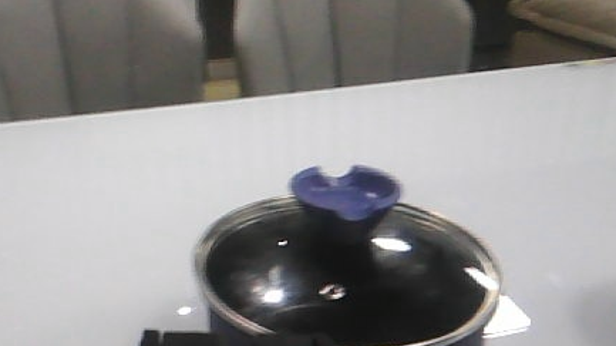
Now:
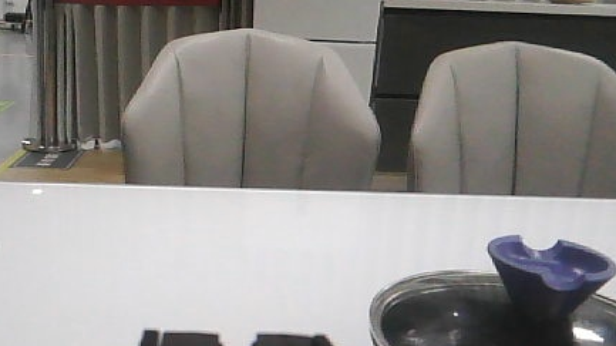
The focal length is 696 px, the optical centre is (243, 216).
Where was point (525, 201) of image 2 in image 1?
[337, 93]
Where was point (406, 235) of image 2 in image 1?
[234, 148]
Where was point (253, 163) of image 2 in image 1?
[78, 77]
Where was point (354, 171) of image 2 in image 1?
[184, 74]
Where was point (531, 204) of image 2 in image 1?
[348, 95]
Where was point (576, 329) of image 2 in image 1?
[377, 247]
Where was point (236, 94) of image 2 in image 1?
[45, 6]
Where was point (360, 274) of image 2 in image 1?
[193, 197]
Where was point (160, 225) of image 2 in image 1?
out of view
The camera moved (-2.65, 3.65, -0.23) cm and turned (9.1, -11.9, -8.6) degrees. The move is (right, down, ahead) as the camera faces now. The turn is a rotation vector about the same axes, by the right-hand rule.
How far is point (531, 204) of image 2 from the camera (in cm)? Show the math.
Match in image 1: (348, 95)
Lens distortion: small
With the camera's turn undone = (348, 95) rotated by (-9.1, 11.9, 8.6) degrees = (510, 232)
Parallax in y = 232 - 204 = 28 px
Pixels from centre = 232 - 216 = 16 px
Depth = (focal length * move down - pixels from centre * move ahead) / parallax = (696 * 3.65 - 16 * (-0.23)) / 28 = (2540.4 - (-3.68)) / 28 = 2544.08 / 28 = 90.9 cm
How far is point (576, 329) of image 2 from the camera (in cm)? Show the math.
Match in image 1: (377, 247)
Lens distortion: small
With the camera's turn undone = (377, 247) rotated by (-9.1, 11.9, 8.6) degrees = (525, 398)
Parallax in y = 398 - 329 = 69 px
Pixels from centre = 398 - 216 = 182 px
Depth = (focal length * move down - pixels from centre * move ahead) / parallax = (696 * 3.65 - 182 * (-0.23)) / 69 = (2540.4 - (-41.86)) / 69 = 2582.26 / 69 = 37.4 cm
